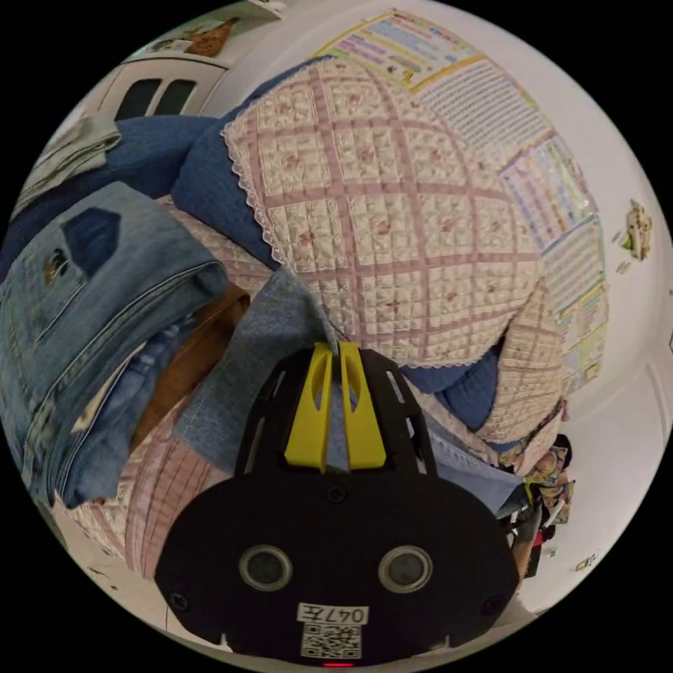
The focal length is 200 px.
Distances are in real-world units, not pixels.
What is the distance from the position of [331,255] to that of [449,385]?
2.586 feet

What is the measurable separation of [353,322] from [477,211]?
548 mm

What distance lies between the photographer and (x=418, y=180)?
1.358ft

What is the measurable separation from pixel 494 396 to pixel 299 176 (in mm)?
1252

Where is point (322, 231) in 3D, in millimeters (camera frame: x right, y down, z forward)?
(-41, -284, 461)

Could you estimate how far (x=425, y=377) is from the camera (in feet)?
2.518

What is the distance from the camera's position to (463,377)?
86.6cm

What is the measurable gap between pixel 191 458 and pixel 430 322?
0.708 meters

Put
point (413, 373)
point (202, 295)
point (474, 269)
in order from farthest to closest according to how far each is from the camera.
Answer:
point (413, 373) > point (474, 269) > point (202, 295)

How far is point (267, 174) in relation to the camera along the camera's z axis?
37.8 cm

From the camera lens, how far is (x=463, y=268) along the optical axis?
20.81 inches

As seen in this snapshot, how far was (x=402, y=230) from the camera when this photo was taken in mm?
474

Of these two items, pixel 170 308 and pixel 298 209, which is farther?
pixel 298 209

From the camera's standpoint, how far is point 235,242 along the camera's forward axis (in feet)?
1.663

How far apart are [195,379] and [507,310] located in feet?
3.447

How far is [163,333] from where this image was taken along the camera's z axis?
0.258m

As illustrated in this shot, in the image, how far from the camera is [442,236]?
0.483 m

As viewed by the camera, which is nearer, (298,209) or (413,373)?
(298,209)

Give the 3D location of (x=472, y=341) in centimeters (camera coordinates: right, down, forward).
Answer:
(52.1, -0.6, 66.7)

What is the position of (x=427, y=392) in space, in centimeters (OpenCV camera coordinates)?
(43.1, 24.2, 87.5)

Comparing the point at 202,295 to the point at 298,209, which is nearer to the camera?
the point at 202,295

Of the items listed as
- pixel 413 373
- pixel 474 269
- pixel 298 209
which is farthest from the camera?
pixel 413 373

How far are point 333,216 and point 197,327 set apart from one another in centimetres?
41.2
